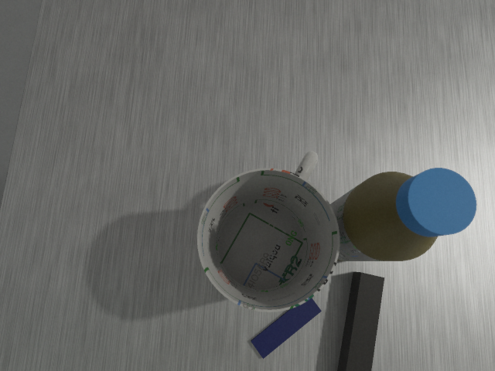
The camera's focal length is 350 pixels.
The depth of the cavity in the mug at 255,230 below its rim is 4.0 inches.
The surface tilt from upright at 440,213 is 90°.
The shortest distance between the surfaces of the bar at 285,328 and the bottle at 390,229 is 1.4 inches.
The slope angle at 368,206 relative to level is 68°.
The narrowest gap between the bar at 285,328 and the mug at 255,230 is 0.7 inches.
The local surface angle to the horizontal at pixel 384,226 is 68°.
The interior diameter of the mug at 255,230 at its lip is 3.2 inches.
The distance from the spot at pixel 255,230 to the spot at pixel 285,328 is 3.3 inches.
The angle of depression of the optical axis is 78°.
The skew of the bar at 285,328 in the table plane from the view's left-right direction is 37°.
